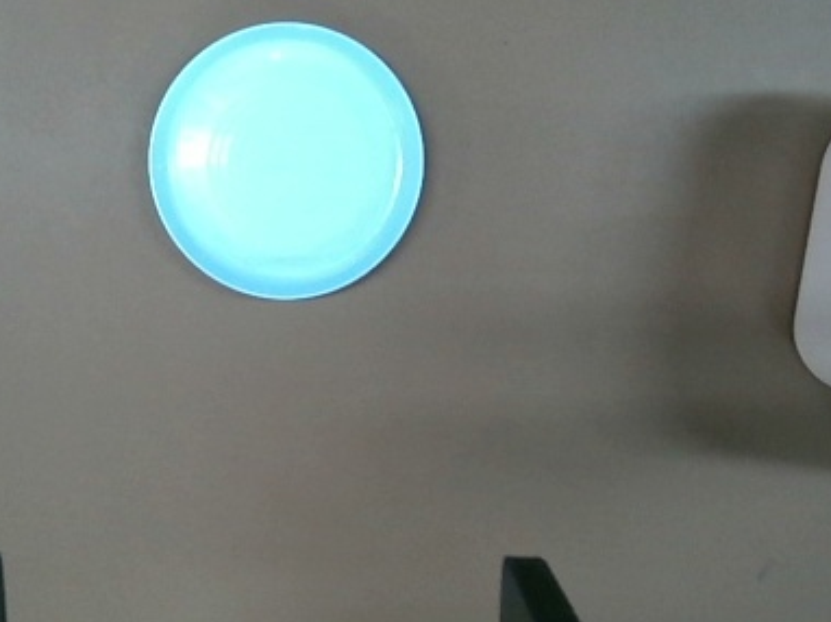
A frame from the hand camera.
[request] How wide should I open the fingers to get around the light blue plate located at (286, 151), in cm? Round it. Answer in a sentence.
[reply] The breadth of the light blue plate located at (286, 151) is about 18 centimetres.
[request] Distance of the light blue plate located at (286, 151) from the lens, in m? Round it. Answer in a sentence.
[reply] The distance from the camera to the light blue plate located at (286, 151) is 0.58 metres.
